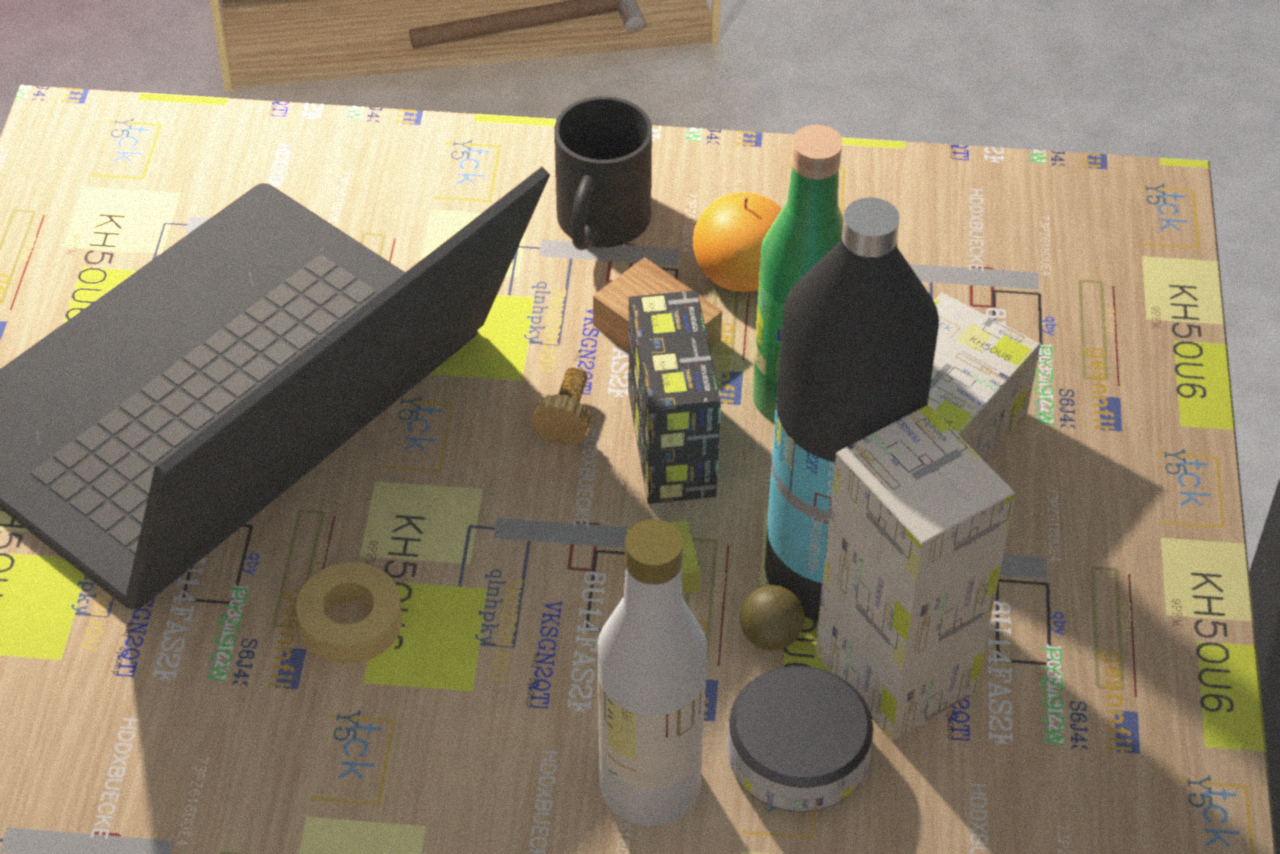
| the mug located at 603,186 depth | 1.7 m |
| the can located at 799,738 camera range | 1.4 m |
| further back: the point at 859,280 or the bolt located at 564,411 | the bolt located at 564,411 |
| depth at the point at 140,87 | 3.2 m |
